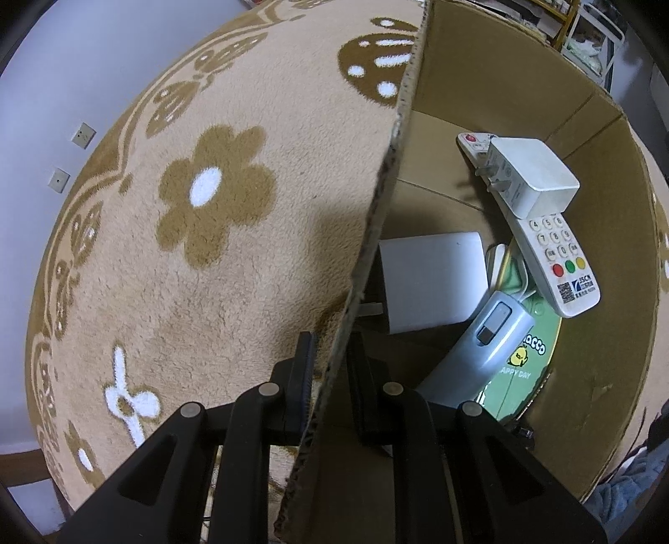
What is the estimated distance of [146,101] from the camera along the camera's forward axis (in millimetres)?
232

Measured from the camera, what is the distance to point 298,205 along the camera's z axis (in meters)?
0.164

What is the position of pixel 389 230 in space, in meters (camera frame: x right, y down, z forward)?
(0.036, -0.026, 0.156)

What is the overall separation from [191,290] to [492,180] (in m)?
0.205

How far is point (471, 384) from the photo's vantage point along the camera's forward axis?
0.105 metres

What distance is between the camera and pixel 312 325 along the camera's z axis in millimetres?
152

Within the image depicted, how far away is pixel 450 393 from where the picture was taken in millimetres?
109

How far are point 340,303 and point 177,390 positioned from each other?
140 millimetres

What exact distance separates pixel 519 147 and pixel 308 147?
0.139 meters

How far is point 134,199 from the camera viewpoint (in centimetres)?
18.8

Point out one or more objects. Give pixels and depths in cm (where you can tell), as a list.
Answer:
- green printed card (527,364): 11.6 cm
- brown cardboard box (494,75)
- flat white rectangular block (431,285): 12.5 cm

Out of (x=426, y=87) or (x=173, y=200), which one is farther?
(x=173, y=200)

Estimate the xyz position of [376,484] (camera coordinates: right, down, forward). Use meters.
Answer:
(0.031, 0.144, 0.130)

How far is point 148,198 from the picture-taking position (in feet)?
0.607

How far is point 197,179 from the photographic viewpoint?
180mm

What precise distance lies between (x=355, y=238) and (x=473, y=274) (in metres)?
0.073

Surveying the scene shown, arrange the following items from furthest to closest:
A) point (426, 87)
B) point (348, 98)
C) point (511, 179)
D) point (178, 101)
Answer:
point (178, 101) > point (348, 98) > point (426, 87) > point (511, 179)

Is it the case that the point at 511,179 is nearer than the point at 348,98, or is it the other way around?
the point at 511,179
